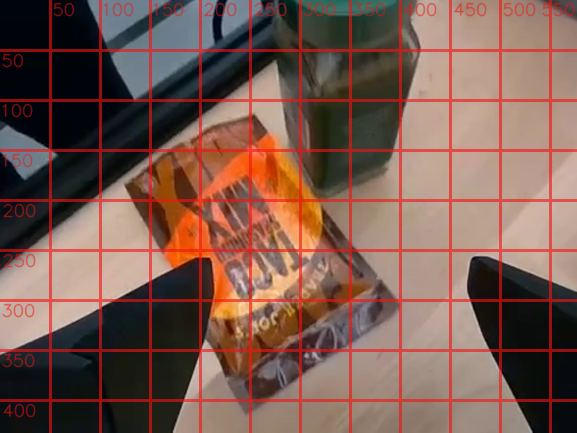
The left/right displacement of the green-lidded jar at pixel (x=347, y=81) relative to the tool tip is 5 mm right.
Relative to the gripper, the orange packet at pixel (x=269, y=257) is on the left.
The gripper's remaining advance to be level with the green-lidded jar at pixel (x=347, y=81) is 41 mm.
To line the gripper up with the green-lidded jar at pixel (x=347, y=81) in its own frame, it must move 49 mm up.
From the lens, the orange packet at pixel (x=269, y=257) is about 182 mm away.
